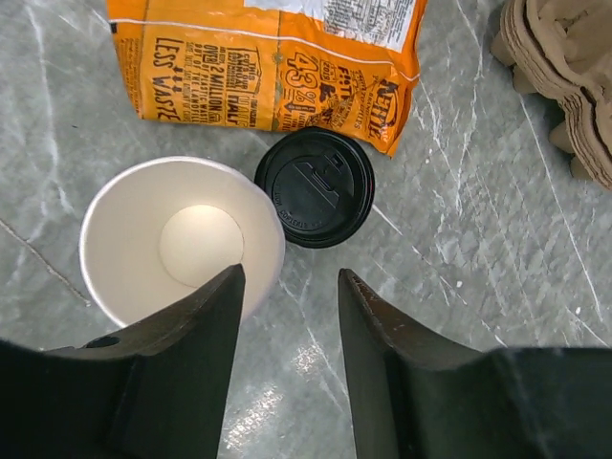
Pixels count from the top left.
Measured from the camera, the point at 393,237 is 0.346 metres away.
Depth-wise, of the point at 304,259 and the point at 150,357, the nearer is the point at 150,357.
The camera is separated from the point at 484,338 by 0.363 metres.
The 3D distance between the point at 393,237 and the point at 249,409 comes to 0.197 metres.
